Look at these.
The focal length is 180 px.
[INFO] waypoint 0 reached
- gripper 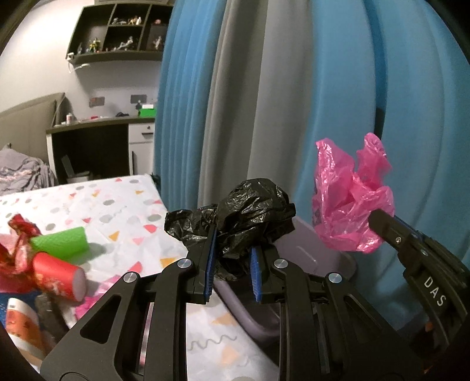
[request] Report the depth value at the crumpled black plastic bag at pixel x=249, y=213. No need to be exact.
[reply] In camera coordinates, the crumpled black plastic bag at pixel x=249, y=213 has a depth of 11 cm.
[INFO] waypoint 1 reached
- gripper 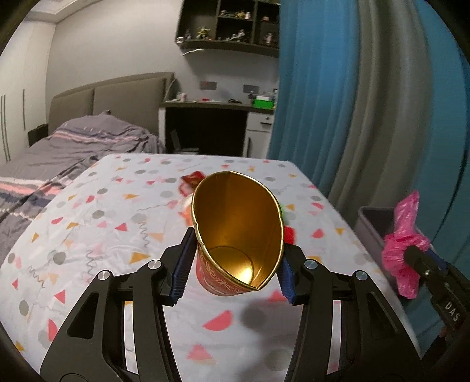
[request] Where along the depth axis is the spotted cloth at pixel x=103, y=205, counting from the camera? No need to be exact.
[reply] The spotted cloth at pixel x=103, y=205 has a depth from the camera of 32 cm.
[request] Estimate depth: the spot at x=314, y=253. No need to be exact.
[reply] From the viewpoint of this photo, the spot at x=314, y=253 is 27 cm away.
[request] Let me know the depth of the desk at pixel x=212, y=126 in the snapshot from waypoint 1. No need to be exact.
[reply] The distance between the lens and the desk at pixel x=212, y=126 in the snapshot from waypoint 1 is 148 cm.
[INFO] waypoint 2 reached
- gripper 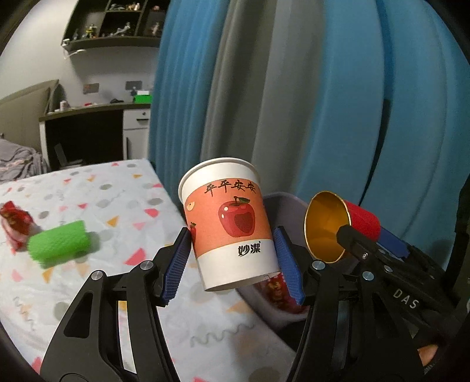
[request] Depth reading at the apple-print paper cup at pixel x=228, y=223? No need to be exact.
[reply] From the lens, the apple-print paper cup at pixel x=228, y=223 is about 10 cm away.
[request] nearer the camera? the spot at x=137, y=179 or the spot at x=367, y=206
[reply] Between the spot at x=137, y=179 and the spot at x=367, y=206, the one that comes first in depth is the spot at x=367, y=206.
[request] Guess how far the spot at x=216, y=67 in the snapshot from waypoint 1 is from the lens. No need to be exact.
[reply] The spot at x=216, y=67 in the snapshot from waypoint 1 appears at a camera distance of 152 cm.
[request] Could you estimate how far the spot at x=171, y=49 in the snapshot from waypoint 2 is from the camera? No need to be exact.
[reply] Measured from the camera, the spot at x=171, y=49 in the snapshot from waypoint 2 is 70 cm away.
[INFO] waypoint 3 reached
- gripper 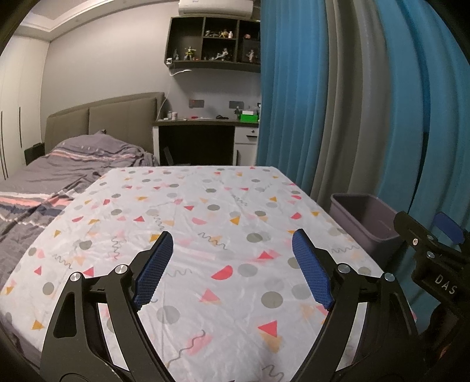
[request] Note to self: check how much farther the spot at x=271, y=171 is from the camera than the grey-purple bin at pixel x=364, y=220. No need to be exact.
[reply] The camera's distance to the spot at x=271, y=171 is greater than its distance to the grey-purple bin at pixel x=364, y=220 by 23 cm.
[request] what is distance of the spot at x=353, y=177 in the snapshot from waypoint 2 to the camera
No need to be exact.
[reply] From where the picture was taken, the spot at x=353, y=177 in the snapshot from waypoint 2 is about 26 cm away.
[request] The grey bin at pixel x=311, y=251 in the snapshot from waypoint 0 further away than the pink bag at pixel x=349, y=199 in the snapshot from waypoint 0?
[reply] yes
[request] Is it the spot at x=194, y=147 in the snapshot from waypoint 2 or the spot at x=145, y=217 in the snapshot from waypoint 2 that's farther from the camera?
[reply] Of the spot at x=194, y=147 in the snapshot from waypoint 2 and the spot at x=145, y=217 in the snapshot from waypoint 2, the more remote from the camera is the spot at x=194, y=147 in the snapshot from waypoint 2.
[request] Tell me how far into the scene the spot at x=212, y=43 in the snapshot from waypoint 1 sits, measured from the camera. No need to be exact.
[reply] From where the picture was taken, the spot at x=212, y=43 in the snapshot from waypoint 1 is about 124 cm away.
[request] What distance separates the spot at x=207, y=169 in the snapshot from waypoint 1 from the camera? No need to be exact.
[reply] The range from the camera to the spot at x=207, y=169 in the snapshot from waypoint 1 is 54 cm.
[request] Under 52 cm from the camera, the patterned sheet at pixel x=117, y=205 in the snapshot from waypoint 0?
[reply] yes
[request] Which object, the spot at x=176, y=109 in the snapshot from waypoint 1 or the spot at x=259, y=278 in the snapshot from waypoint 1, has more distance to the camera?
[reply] When the spot at x=176, y=109 in the snapshot from waypoint 1 and the spot at x=259, y=278 in the snapshot from waypoint 1 are compared by camera distance, the farther is the spot at x=176, y=109 in the snapshot from waypoint 1.
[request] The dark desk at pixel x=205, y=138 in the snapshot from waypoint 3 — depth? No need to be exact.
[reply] The camera depth at the dark desk at pixel x=205, y=138 in the snapshot from waypoint 3 is 159 cm.
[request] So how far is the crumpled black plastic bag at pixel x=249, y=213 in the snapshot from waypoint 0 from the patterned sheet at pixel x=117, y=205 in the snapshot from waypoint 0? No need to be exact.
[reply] Taking depth into account, the crumpled black plastic bag at pixel x=249, y=213 in the snapshot from waypoint 0 and the patterned sheet at pixel x=117, y=205 in the snapshot from waypoint 0 are 39 cm apart.
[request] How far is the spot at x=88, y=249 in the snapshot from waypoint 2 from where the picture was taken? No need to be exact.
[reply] From where the picture was taken, the spot at x=88, y=249 in the snapshot from waypoint 2 is about 19 cm away.
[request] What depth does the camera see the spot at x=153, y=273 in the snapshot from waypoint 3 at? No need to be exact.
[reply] The distance between the lens and the spot at x=153, y=273 in the snapshot from waypoint 3 is 8 cm.
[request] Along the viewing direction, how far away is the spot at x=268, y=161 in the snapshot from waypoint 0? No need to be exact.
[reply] The photo places the spot at x=268, y=161 in the snapshot from waypoint 0 at a depth of 37 cm.
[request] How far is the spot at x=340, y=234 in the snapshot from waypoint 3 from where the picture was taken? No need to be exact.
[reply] The distance from the camera to the spot at x=340, y=234 in the snapshot from waypoint 3 is 35 cm.
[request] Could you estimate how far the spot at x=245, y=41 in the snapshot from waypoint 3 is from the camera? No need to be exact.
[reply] Along the camera's viewing axis, the spot at x=245, y=41 in the snapshot from waypoint 3 is 139 cm out.
